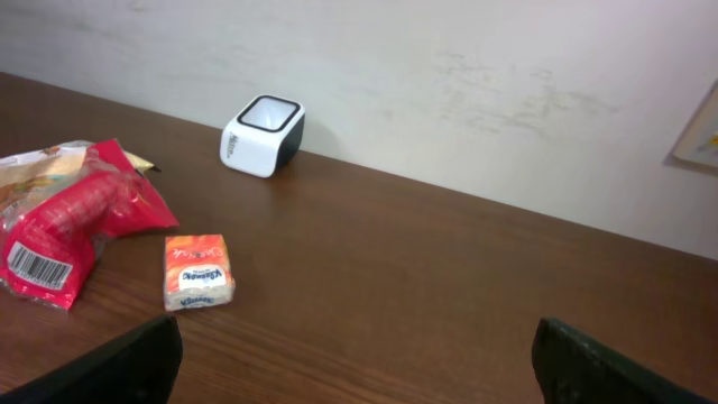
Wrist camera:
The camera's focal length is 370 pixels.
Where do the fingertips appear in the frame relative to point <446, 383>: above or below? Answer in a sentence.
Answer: The fingertips appear above point <446, 383> in the frame.
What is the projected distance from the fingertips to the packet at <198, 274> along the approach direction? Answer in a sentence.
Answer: Counting only the direction the gripper points, the packet at <198, 274> is ahead of the jaw tips by 17.7 centimeters.
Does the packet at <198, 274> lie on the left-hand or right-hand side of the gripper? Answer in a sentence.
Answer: To bring the tool in line with the packet at <198, 274>, nudge it left.
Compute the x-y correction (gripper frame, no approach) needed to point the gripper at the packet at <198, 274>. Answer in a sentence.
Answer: The gripper should go 13.3 centimeters to the left and 11.0 centimeters down.
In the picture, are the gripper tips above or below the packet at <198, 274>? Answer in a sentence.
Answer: In the picture, the gripper tips are below the packet at <198, 274>.
